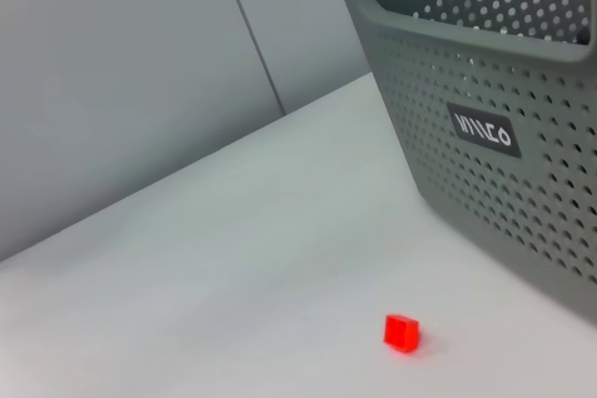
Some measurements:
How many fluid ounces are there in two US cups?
16 fluid ounces
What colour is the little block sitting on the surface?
Bright red
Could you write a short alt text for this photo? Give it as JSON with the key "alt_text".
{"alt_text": "A small block on a pale surface near a perforated basket, with a plain panelled backdrop behind."}
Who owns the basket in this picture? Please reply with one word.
Unknown
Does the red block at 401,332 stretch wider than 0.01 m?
yep
